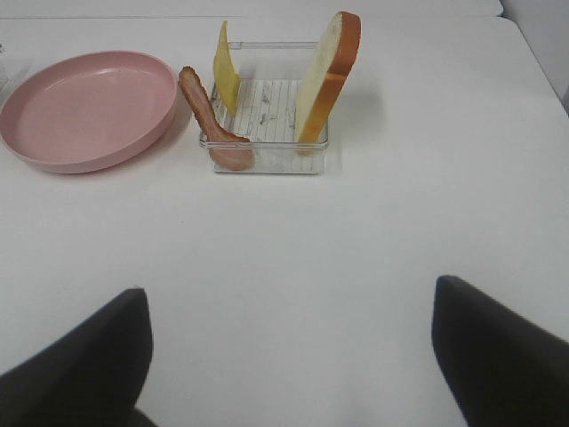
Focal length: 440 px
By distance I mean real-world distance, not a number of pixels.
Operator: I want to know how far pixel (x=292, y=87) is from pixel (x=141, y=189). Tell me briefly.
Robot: Roughly 23.4 centimeters.
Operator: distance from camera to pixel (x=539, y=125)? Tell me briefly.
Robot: Approximately 51.3 centimeters.
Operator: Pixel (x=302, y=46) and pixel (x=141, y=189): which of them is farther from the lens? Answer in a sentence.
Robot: Pixel (x=302, y=46) is further away.
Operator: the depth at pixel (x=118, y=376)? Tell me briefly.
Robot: Close to 9.9 centimeters.
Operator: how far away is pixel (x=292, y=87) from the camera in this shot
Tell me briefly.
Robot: Looks like 57.7 centimeters.
